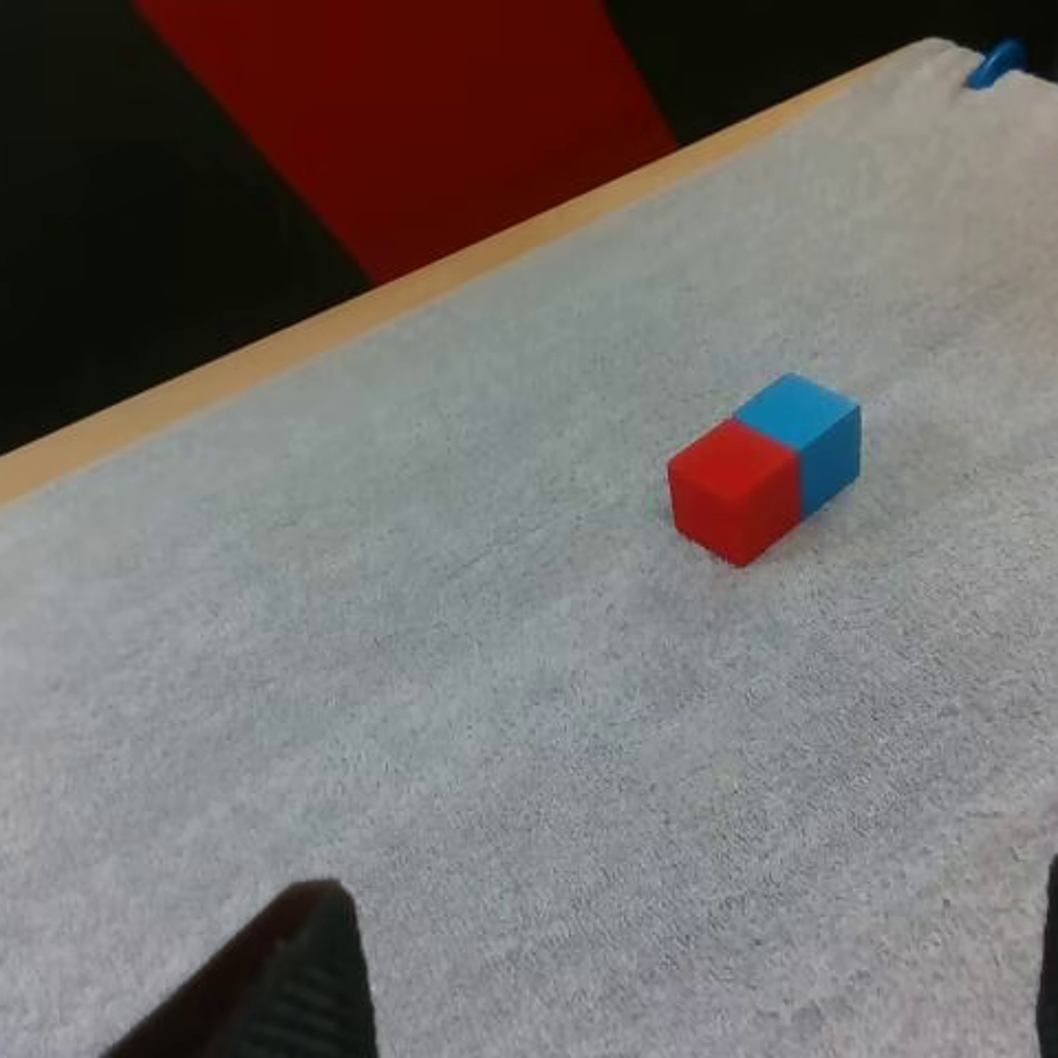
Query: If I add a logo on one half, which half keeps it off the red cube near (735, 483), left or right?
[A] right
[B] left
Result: B
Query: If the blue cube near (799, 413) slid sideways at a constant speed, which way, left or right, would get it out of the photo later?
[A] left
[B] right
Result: A
